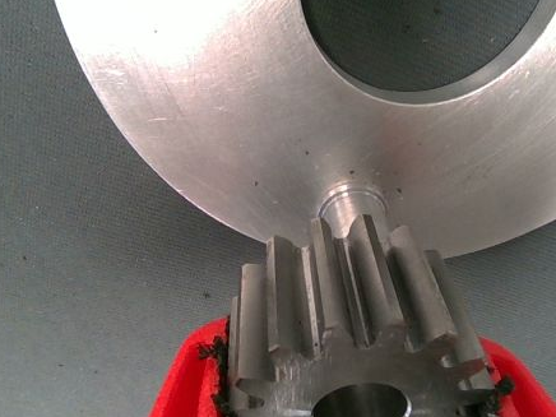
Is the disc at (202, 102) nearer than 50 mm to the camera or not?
nope
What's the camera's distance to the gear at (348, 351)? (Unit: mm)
68 mm
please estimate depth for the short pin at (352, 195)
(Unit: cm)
10.9 cm
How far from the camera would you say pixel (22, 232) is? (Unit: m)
0.124 m
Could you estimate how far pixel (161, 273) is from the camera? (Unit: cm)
13.3 cm
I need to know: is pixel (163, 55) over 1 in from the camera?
yep
